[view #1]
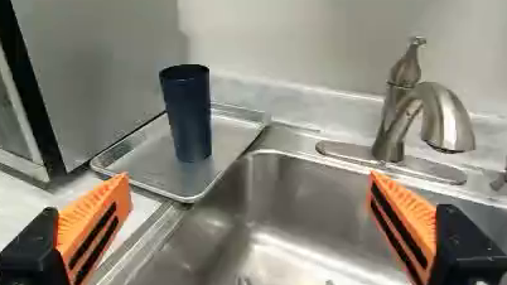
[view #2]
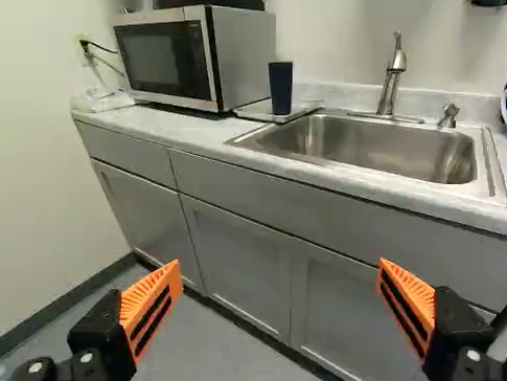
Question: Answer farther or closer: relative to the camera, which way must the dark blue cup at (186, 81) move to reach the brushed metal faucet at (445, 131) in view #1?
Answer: closer

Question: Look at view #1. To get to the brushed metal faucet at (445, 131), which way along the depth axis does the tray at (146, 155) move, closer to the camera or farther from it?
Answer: closer

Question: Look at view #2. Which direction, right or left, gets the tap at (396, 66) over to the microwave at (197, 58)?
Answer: left

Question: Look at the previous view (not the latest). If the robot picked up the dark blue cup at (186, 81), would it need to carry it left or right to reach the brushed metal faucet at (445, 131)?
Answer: right

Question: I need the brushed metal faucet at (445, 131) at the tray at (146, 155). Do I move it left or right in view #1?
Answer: left

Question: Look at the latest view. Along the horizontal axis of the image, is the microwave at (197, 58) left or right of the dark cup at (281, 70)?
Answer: left

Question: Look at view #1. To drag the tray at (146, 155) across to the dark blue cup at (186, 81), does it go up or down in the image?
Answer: up

